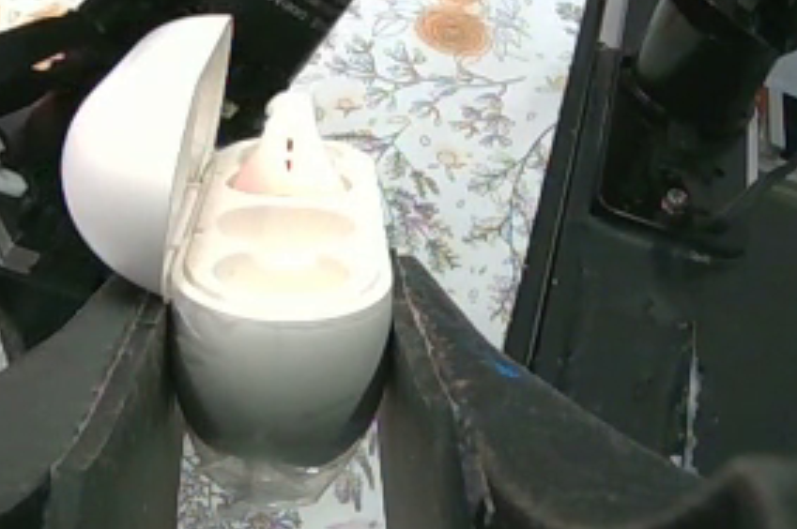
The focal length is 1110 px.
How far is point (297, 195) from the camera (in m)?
0.128
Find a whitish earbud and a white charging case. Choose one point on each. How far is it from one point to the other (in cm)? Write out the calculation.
Whitish earbud: pixel (288, 164), depth ~ 13.3 cm
White charging case: pixel (274, 282), depth ~ 11.3 cm
Difference across the image ~ 1.2 cm
Depth difference = 13.3 - 11.3 = 2.0 cm
Straight-line distance = sqrt(difference across the image**2 + depth difference**2) = sqrt(1.2**2 + 2.0**2) = 2.3 cm
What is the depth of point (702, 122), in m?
0.533
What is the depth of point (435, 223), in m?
0.480
